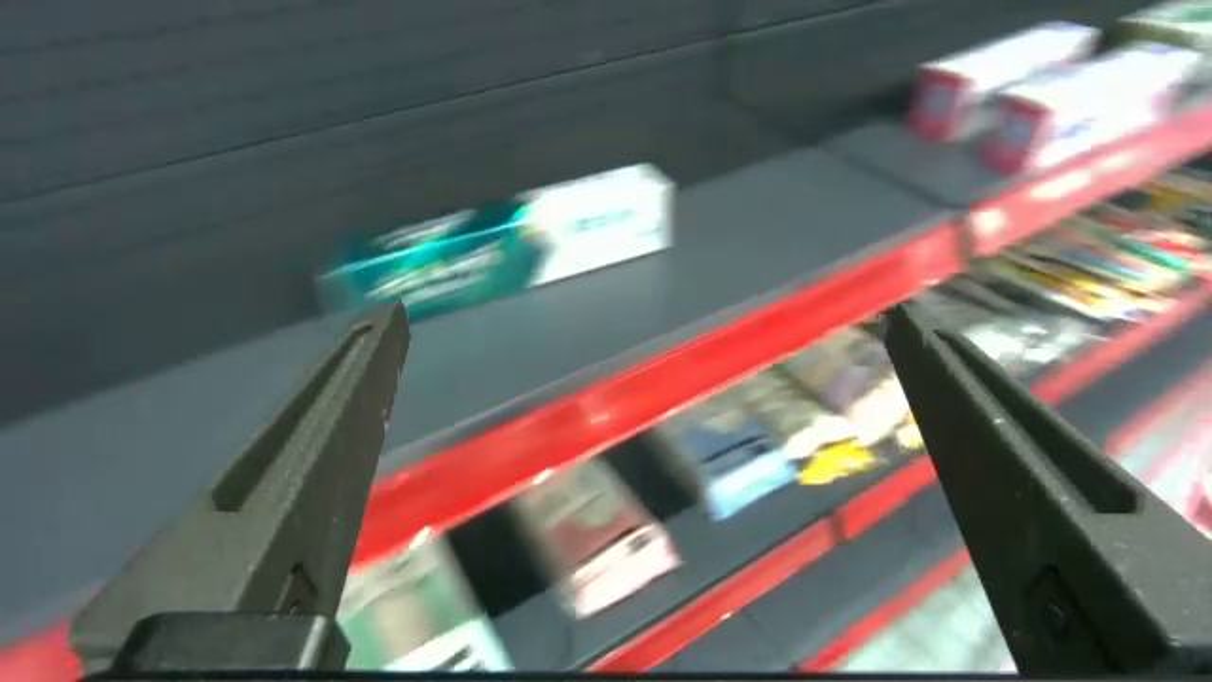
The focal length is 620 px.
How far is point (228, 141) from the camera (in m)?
0.50
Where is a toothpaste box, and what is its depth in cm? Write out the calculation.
Pixel: (495, 249)
Edge pixels: (486, 205), (511, 293)
Apparent size = √((511 − 486)² + (293 − 205)²) = 91 px
True size ≈ 5.9 cm
Depth = focal length × true size / apparent size = 620 × 5.9 / 91 = 40.2 cm
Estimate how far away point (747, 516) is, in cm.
77.4
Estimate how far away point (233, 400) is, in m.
0.38
